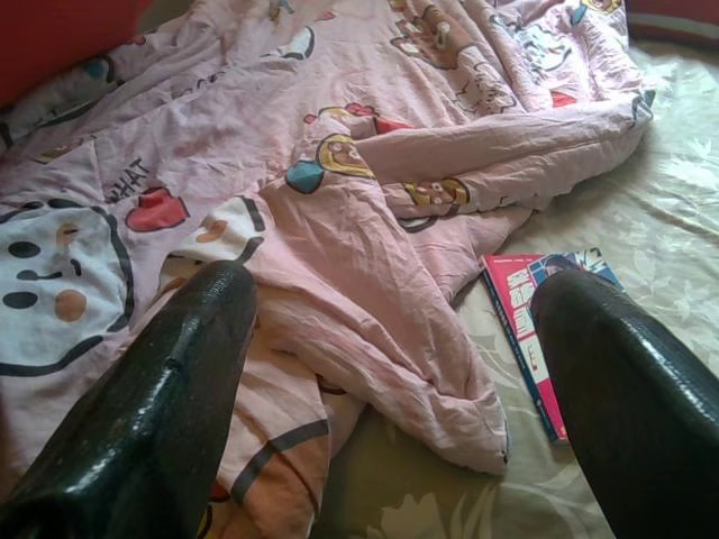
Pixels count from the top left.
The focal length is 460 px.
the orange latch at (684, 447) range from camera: Not visible
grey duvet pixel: No grey duvet in view
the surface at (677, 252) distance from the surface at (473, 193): 0.285 meters
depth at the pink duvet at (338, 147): 0.482 meters
